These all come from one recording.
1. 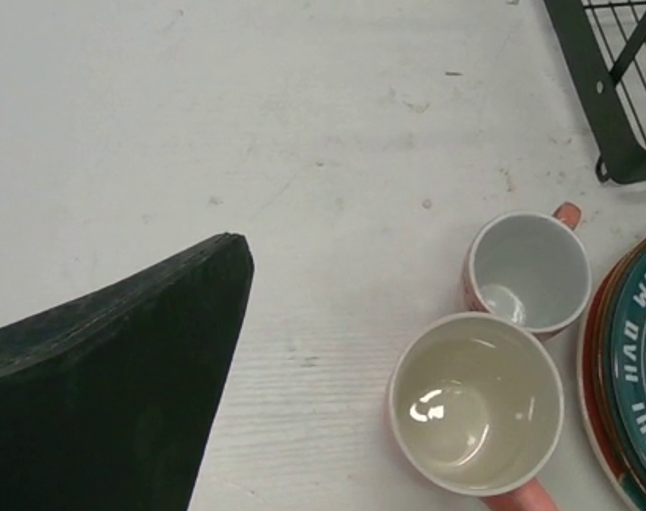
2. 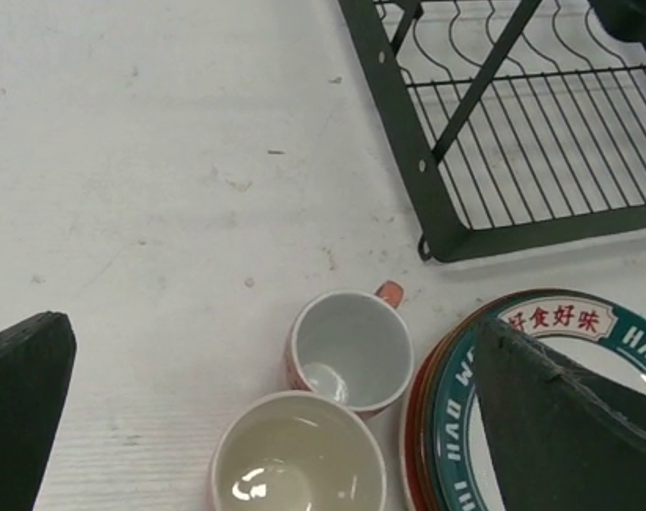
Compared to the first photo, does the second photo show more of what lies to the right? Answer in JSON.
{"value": "yes"}
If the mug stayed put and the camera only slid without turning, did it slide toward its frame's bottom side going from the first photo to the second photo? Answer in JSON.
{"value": "no"}
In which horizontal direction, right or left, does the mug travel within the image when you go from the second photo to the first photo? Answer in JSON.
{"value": "right"}
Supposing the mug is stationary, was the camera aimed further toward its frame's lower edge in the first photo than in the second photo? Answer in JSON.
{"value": "yes"}
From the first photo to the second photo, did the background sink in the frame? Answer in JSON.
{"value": "yes"}
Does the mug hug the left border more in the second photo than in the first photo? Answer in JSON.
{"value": "yes"}
